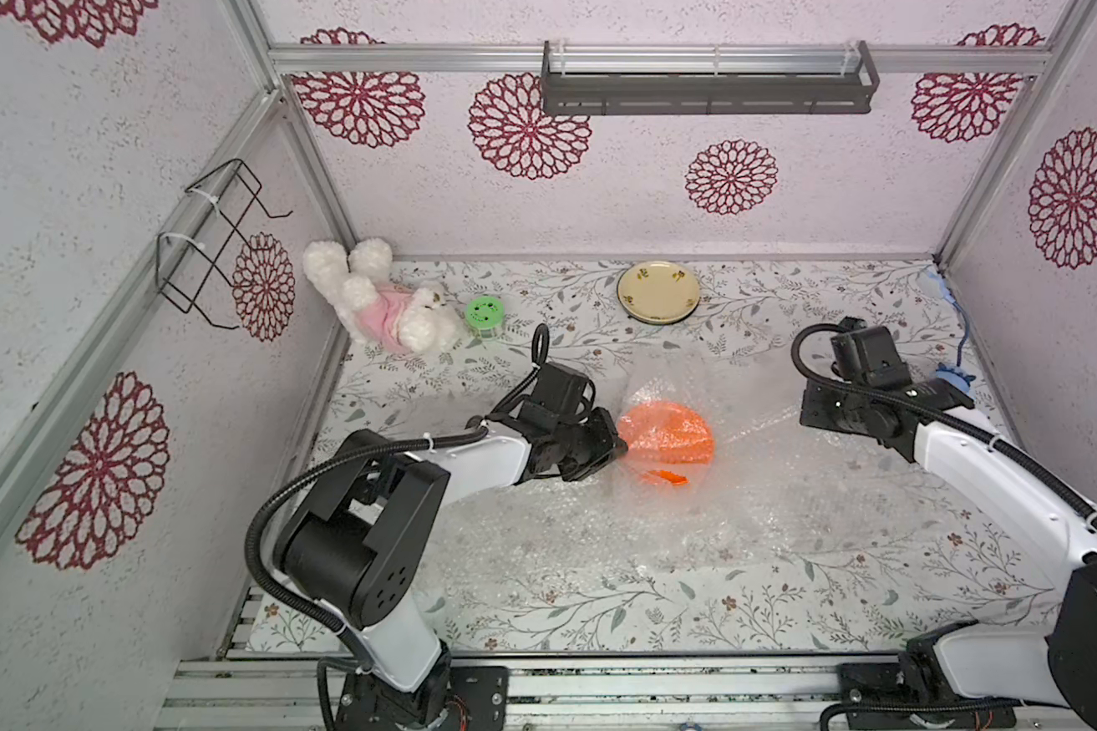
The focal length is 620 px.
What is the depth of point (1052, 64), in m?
0.939
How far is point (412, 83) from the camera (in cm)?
98.6
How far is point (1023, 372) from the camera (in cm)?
106.3
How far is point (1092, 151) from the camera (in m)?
0.900
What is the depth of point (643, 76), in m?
0.933
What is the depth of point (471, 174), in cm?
112.4
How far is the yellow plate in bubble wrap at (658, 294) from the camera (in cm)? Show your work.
Opposite edges: (614, 294), (702, 294)
Physical size ≈ 16.3 cm
Size in the image = 702 - 614 = 88 px
Distance from the camera = focal length · physical size / size in the image = 620 · 16.3 / 88 = 114.8 cm
